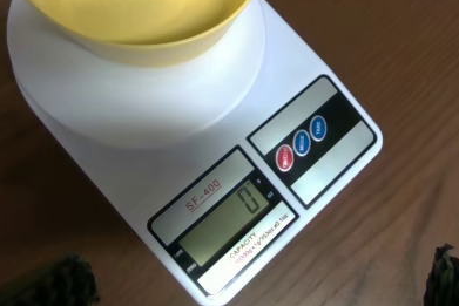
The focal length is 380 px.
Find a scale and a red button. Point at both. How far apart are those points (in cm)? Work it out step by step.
Scale: pixel (220, 142), depth ≈ 21.8 cm
Red button: pixel (285, 155), depth ≈ 22.6 cm
Gap in the image plane ≈ 3.9 cm
Depth gap = 22.6 − 21.8 = 0.8 cm
Straight-line distance = √(gap in the image plane² + depth gap²) = √(3.9² + 0.8²) = 4.0 cm
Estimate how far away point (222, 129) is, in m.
0.220
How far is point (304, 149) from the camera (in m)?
0.229
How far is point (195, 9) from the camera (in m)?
0.216
